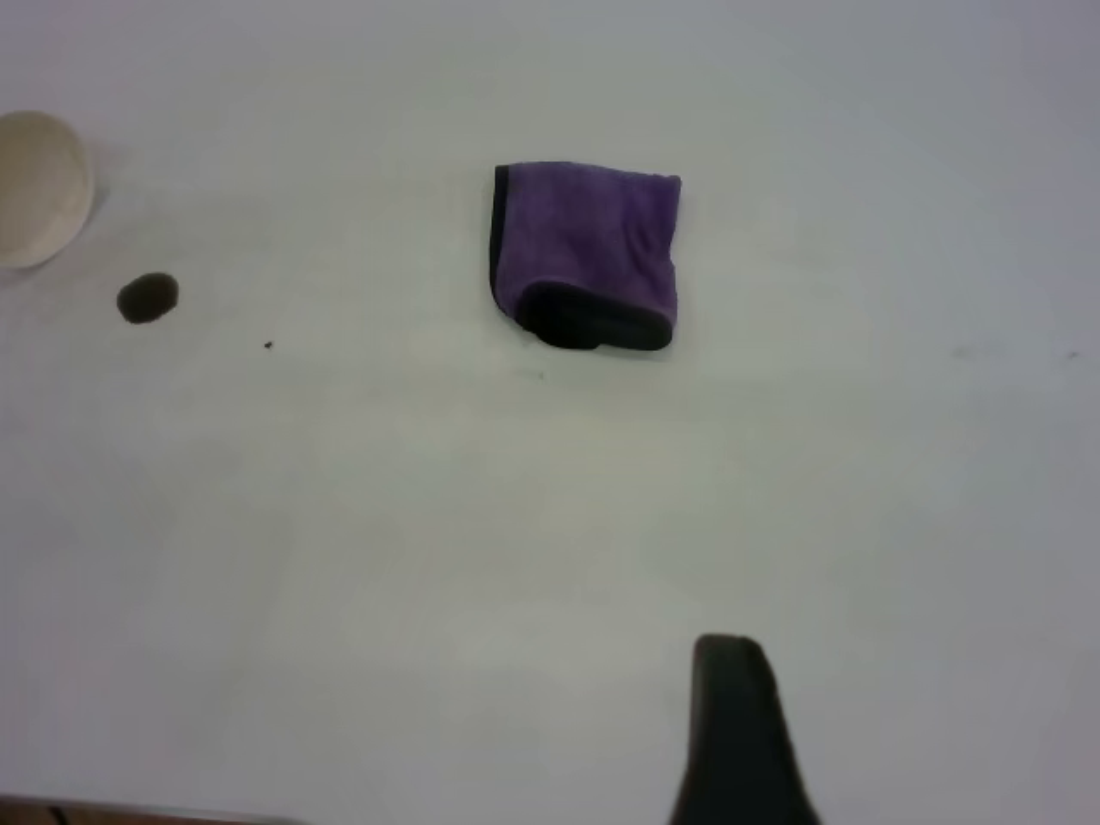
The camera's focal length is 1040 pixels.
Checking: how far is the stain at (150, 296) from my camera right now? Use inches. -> 23.5 inches
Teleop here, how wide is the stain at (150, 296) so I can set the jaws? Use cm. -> 3.6 centimeters
